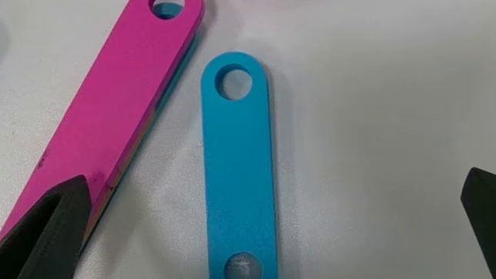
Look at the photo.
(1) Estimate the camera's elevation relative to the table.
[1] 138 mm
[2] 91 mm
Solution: 1
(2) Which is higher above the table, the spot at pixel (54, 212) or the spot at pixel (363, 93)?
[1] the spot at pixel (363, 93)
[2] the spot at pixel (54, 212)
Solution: 2
